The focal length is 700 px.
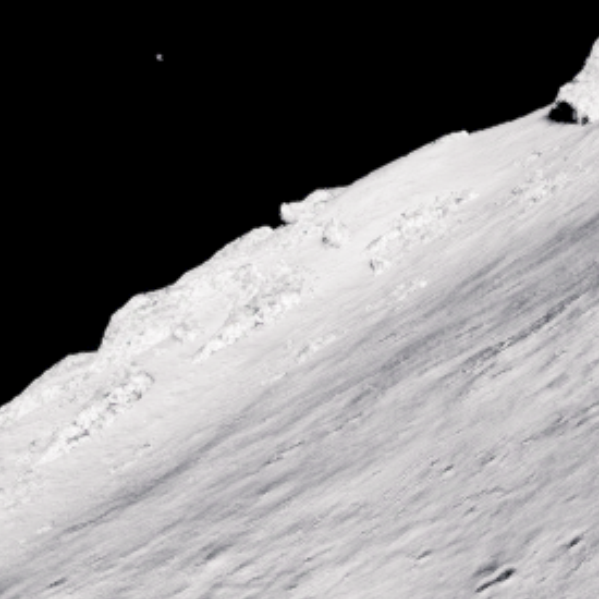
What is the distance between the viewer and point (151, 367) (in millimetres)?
64465

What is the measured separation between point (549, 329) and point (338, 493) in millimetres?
8918

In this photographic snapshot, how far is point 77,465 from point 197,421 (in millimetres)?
10271

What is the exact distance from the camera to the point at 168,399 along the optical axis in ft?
184

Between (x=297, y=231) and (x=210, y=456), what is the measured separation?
141 feet

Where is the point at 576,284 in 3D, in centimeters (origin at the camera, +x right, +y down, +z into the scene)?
(989, -42, 2737)

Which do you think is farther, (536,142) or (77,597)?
(536,142)

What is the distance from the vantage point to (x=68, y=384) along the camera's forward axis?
228 feet

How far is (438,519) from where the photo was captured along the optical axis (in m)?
17.7

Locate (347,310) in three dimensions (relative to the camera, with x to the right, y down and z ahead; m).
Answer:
(3.44, 1.08, 56.56)

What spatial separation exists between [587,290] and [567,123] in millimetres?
47087

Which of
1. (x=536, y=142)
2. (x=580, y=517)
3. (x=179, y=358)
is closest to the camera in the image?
(x=580, y=517)

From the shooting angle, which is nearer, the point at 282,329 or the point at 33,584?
the point at 33,584

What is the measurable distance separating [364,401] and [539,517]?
15.2 m

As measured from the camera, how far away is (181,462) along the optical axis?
41.3 meters

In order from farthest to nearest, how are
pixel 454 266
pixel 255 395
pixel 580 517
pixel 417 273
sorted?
pixel 417 273 > pixel 454 266 > pixel 255 395 > pixel 580 517

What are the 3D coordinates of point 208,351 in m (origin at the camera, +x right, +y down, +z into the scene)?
(-8.43, 4.84, 61.40)

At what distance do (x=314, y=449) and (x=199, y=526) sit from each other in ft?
17.9

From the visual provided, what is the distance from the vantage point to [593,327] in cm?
2215

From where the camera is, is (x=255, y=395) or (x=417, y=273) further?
(x=417, y=273)

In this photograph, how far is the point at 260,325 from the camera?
6209 cm

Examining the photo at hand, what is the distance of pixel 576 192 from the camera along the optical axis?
5158 cm

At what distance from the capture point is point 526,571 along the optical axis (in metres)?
13.7
